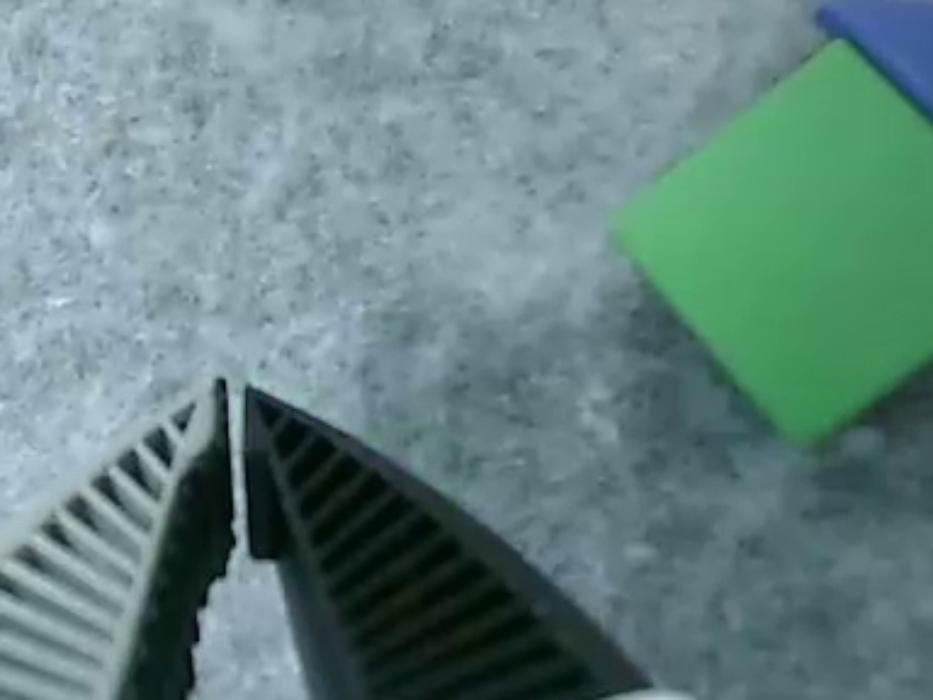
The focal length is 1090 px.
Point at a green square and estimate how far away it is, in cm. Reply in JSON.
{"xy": [832, 246], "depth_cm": 12.8}
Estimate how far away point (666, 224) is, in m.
0.133
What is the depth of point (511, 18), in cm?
15.2
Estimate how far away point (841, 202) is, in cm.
12.9
